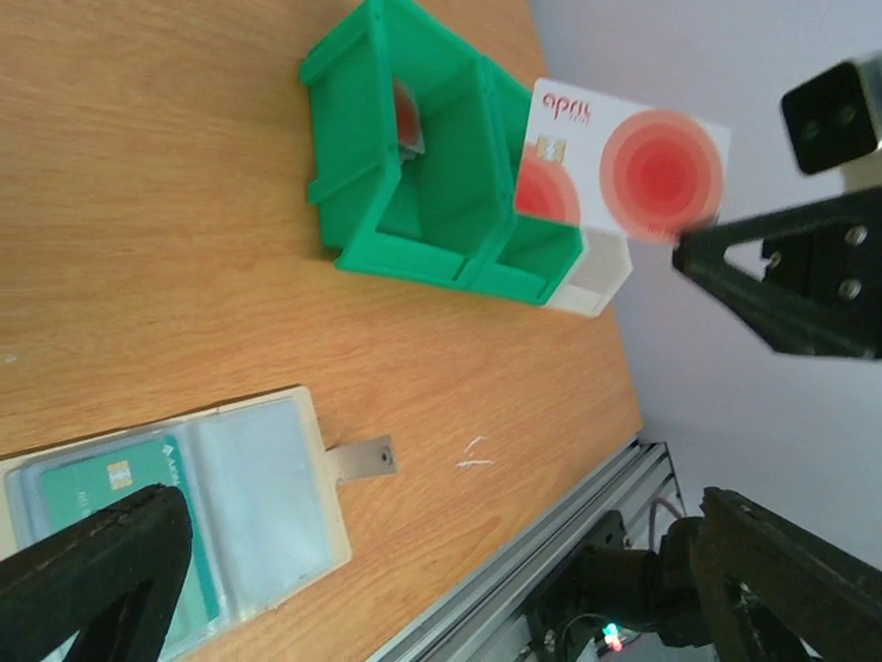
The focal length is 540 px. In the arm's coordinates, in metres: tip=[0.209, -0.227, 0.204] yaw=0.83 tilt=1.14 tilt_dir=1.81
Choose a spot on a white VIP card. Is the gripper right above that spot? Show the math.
White VIP card: pixel (611, 164)
Spot straight below the gripper: (62, 533)
Error right in the image: about 0.093 m
Error up in the image: about 0.134 m
Image right, in the arm's axes = (cos(yaw), sin(yaw)) = (cos(0.83), sin(0.83)) = (0.675, 0.738)
Image up, in the arm's axes = (-sin(yaw), cos(yaw)) = (-0.738, 0.675)
Move = error right * image right + error up * image up = 0.093 * (0.675, 0.738) + 0.134 * (-0.738, 0.675) = (-0.036, 0.159) m
New position = tip + move = (0.209, -0.227) + (-0.036, 0.159) = (0.173, -0.068) m
Distance to move = sqrt((-0.036)^2 + 0.159^2) = 0.163 m
Lined up (within 0.02 m)? 0.163 >= 0.02, so no
